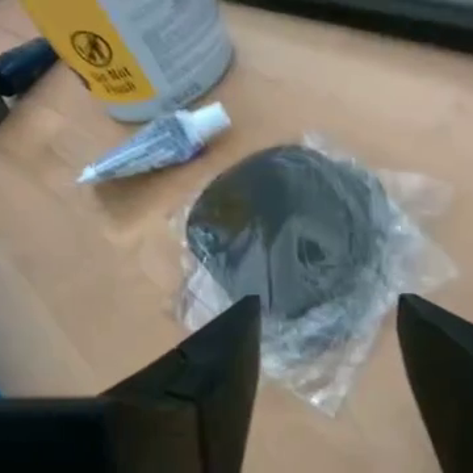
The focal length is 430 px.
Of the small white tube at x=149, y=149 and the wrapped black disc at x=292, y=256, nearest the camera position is the wrapped black disc.
